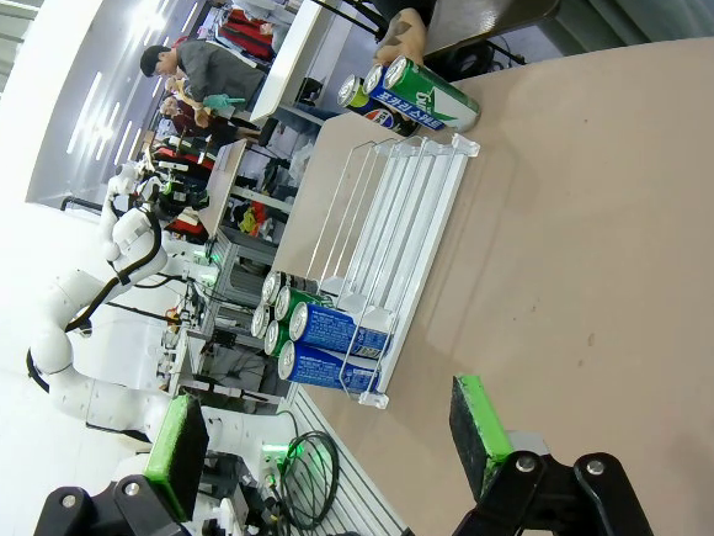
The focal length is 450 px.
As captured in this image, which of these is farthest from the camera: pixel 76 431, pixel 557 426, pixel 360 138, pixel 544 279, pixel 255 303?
pixel 76 431

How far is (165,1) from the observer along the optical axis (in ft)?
15.579

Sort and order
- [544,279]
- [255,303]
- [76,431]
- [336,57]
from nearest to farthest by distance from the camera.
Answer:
[544,279] → [255,303] → [76,431] → [336,57]

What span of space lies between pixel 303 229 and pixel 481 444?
98.5 cm

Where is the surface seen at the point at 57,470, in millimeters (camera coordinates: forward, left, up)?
(2625, 2289, -1533)

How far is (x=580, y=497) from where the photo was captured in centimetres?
8.8

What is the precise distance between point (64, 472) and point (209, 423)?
2.735 metres

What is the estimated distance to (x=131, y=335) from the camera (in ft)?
9.339

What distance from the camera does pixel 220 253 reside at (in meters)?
2.826

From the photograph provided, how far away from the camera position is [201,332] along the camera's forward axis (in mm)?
2740

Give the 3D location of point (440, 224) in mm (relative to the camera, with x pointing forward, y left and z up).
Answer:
(589, -111, 58)

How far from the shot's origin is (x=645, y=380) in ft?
0.967

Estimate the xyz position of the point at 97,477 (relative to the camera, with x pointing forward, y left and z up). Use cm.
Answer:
(278.7, 200.3, -161.2)

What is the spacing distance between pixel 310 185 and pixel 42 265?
363.1 centimetres

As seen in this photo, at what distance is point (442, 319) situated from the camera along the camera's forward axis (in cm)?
53.9

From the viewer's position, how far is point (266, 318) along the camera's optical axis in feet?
2.211

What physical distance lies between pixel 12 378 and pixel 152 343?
1933mm

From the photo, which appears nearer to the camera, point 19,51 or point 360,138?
point 360,138

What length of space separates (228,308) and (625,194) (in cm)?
275.9

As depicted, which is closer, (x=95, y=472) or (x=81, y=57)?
(x=95, y=472)

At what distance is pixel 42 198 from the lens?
12.292 feet

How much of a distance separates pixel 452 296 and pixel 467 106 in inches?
10.19

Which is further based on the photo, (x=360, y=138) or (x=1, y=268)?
(x=1, y=268)
